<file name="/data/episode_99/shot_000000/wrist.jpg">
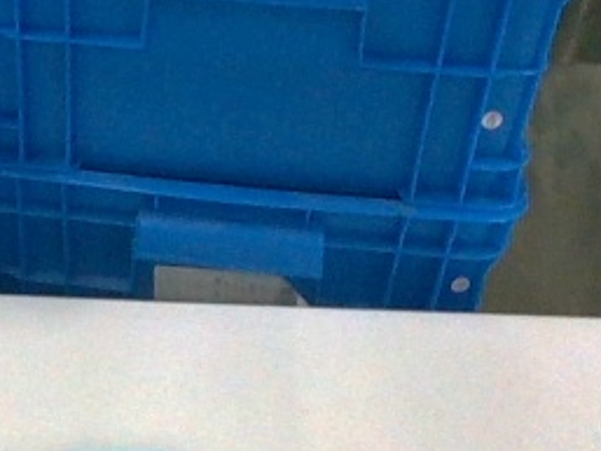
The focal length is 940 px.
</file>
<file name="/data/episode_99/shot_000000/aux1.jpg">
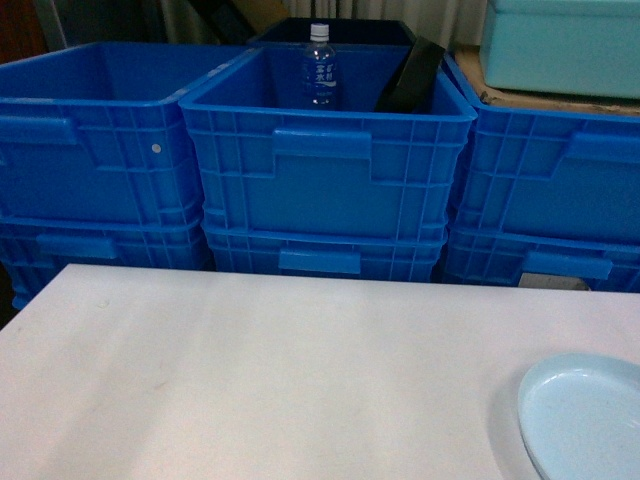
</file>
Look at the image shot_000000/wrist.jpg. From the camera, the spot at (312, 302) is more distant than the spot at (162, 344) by 7.7 centimeters.
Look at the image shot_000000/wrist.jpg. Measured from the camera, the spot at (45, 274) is 53.5 centimeters away.
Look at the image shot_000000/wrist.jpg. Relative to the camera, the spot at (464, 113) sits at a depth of 49.2 centimeters.
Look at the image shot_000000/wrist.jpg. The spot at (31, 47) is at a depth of 45.7 centimeters.
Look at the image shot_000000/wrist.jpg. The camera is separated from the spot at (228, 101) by 47.9 centimeters.
